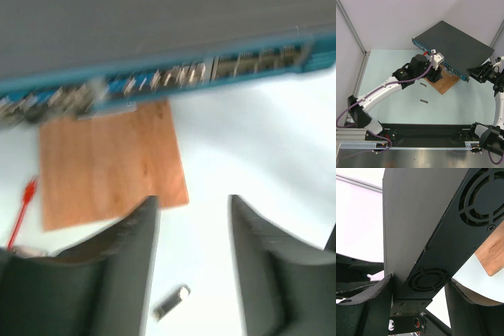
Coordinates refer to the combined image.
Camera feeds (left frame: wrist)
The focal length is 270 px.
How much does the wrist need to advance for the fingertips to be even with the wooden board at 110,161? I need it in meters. 0.208 meters
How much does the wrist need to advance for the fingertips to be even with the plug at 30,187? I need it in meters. 0.168 meters
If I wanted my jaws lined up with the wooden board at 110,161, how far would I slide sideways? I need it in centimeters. left 13.5 centimeters
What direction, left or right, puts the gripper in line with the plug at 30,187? left
